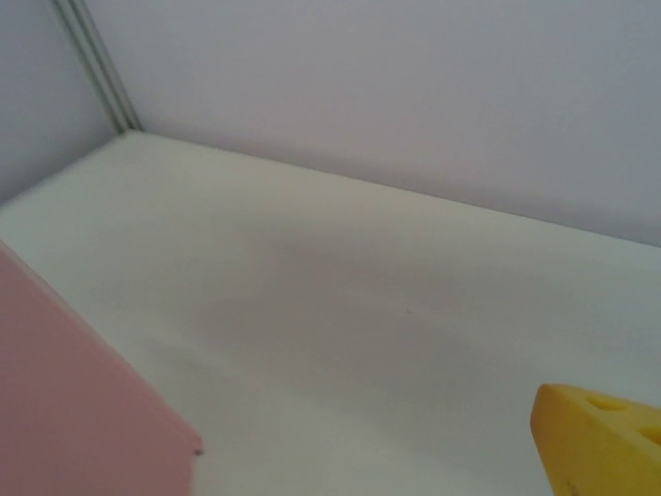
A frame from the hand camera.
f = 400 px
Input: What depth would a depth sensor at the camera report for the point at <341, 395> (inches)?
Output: roughly 12.4 in
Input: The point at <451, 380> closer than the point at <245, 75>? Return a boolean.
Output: true
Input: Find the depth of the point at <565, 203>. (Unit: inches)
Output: roughly 17.0 in
